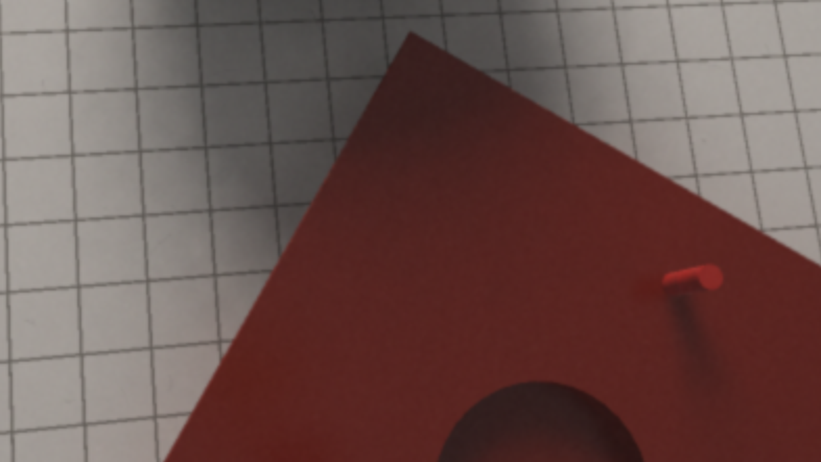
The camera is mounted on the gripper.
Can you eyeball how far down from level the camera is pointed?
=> 76 degrees
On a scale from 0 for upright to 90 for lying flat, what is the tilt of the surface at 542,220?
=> 90 degrees
